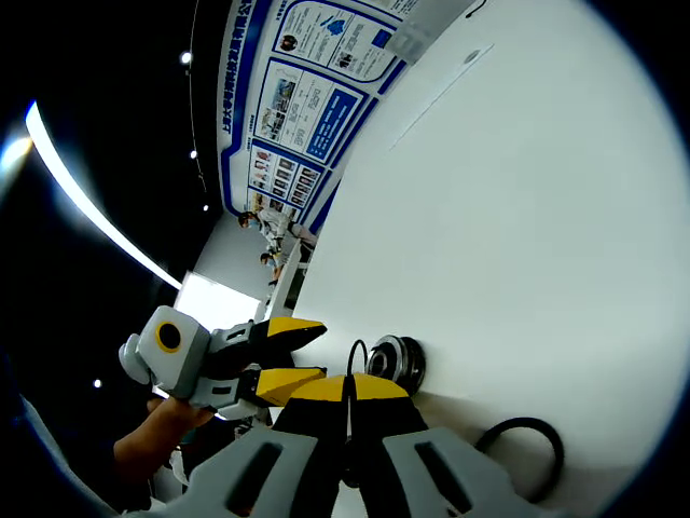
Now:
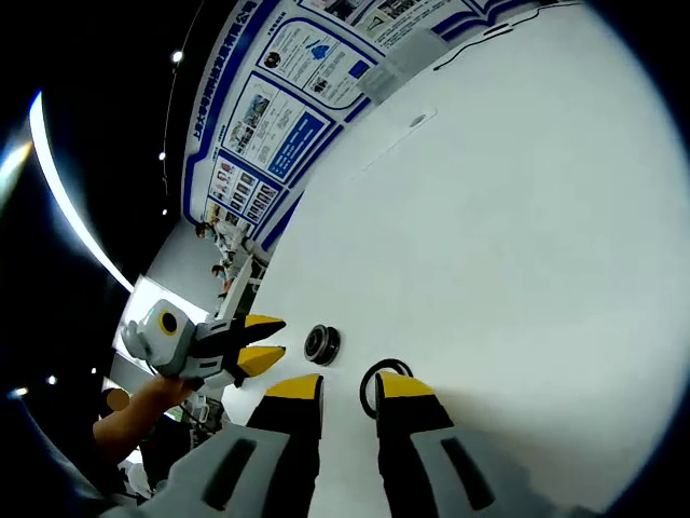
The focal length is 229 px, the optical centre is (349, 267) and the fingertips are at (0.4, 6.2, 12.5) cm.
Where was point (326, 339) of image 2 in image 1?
[405, 362]
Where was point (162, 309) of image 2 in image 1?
[159, 320]
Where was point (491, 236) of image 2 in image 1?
out of view
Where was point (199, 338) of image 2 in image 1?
[214, 351]
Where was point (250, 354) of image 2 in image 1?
[274, 381]
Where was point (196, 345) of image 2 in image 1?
[211, 360]
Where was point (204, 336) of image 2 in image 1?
[219, 348]
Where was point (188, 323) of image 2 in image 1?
[198, 333]
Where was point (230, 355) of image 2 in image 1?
[249, 378]
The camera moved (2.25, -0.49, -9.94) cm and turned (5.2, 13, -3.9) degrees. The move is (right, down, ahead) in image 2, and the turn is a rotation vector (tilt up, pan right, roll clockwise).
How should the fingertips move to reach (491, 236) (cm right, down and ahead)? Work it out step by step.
In image 1: out of view, so can't triangulate
Depth by eye ≈ 13.8 cm
Right of the camera ≈ 10.0 cm
Down from the camera ≈ -2.2 cm
Offset = (right, down, depth) − fingertips = (10.0, -2.2, 13.8) − (0.4, 6.2, 12.5) = (9.6, -8.4, 1.3) cm
Between the fingers? no
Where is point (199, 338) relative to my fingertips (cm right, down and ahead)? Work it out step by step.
In image 1: (214, 351)
Lens distortion: large, but it has little effect on this depth
Corrected for the turn = (214, 351) rotated by (-5.2, -13, 3.9) degrees = (115, 381)
Shift in x = 115 − 199 = -84 px
Pixels from centre = 115 − 349 = -234 px
Depth = (focal length × move right − pixels from centre × move ahead) ÷ shift = (229 × 2.25 − (-234) × (-9.94)) ÷ (-84) = (515.25 − 2325.96) ÷ (-84) = -1810.71 ÷ (-84) = 21.6 cm
Right of the camera ≈ -17.4 cm
Down from the camera ≈ 8.3 cm
Offset = (right, down, depth) − fingertips = (-17.4, 8.3, 21.6) − (0.4, 6.2, 12.5) = (-17.8, 2.1, 9.1) cm
Between the fingers? no
